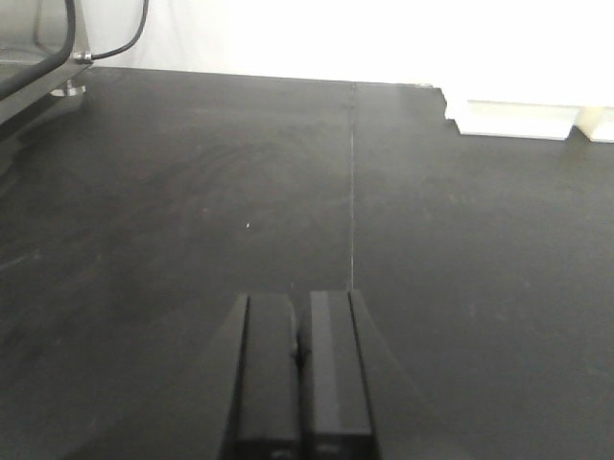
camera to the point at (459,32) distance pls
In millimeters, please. About 731 millimeters.
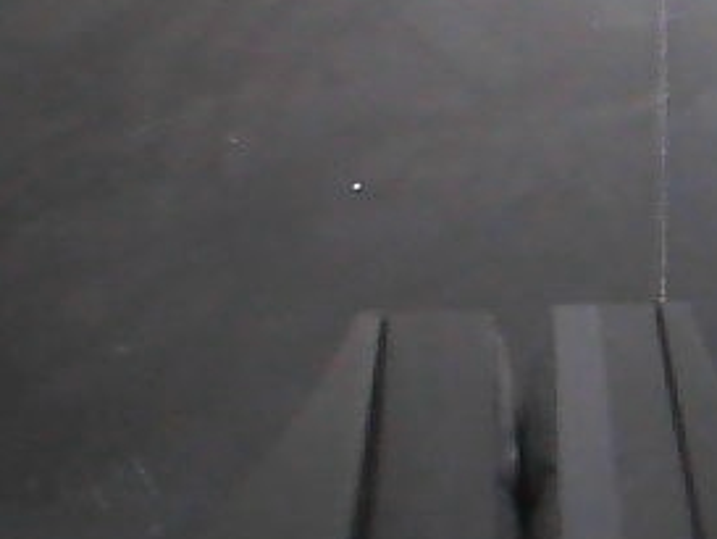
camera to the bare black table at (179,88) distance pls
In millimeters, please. About 441 millimeters.
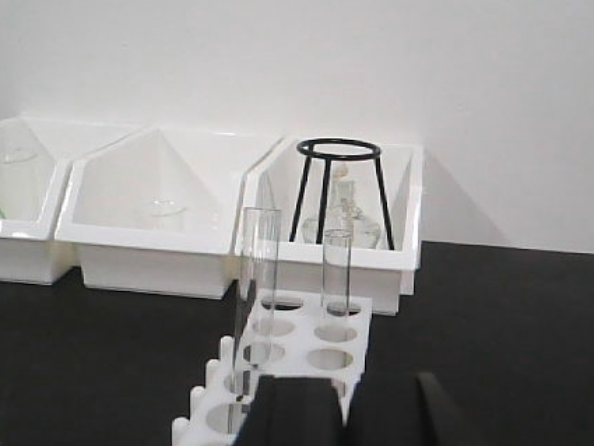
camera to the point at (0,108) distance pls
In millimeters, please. About 834 millimeters.
